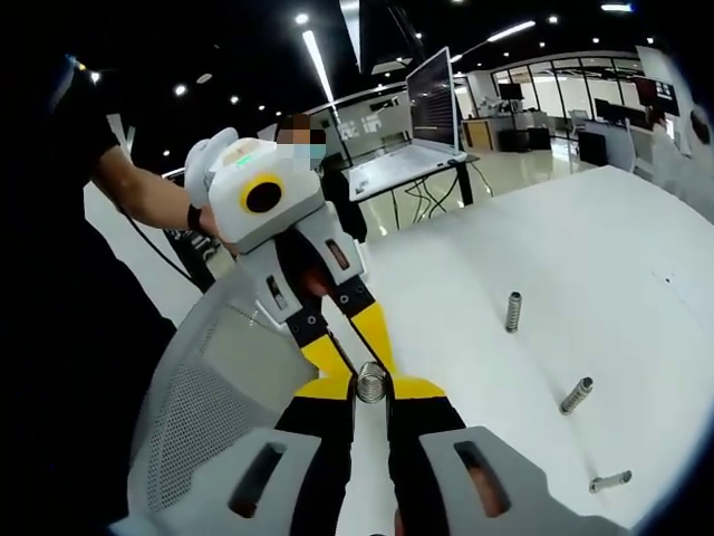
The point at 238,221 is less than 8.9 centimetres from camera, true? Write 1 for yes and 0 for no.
0
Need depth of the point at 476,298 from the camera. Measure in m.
I'd estimate 0.313 metres.
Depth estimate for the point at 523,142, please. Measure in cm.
Depth: 336.3 centimetres.
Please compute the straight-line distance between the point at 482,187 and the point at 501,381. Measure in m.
About 2.872 metres, straight-line.
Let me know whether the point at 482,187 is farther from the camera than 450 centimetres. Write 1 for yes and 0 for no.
0
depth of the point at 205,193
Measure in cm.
Depth: 12.3 centimetres.
